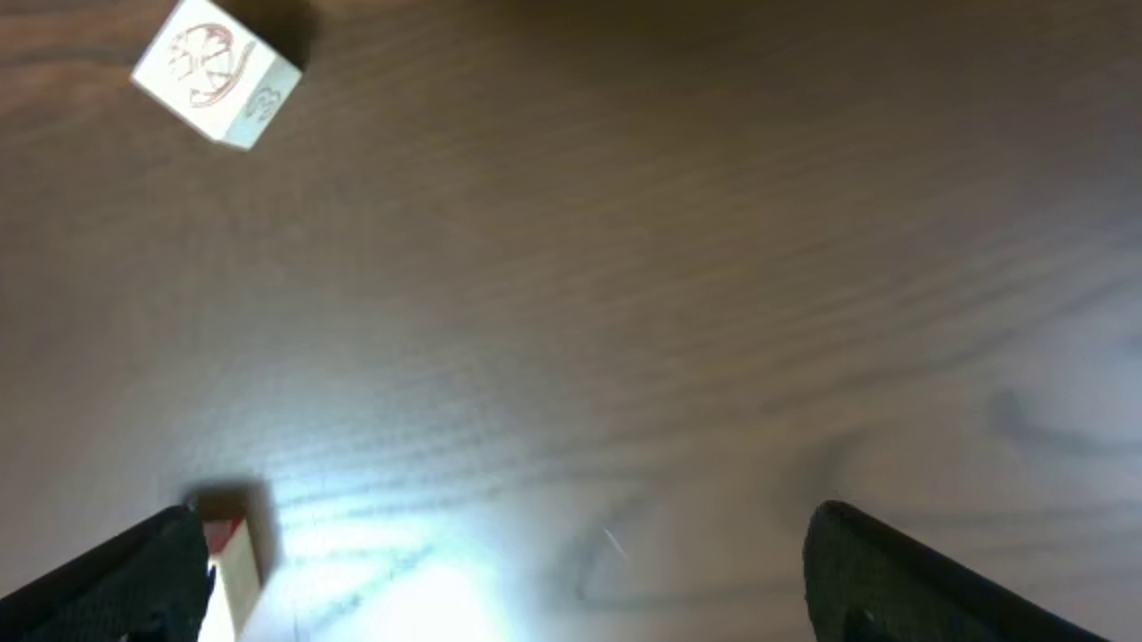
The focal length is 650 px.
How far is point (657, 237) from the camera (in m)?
0.222
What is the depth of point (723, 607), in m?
0.243
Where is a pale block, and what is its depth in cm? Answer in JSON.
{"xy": [211, 71], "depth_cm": 18.0}
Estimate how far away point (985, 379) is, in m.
0.234
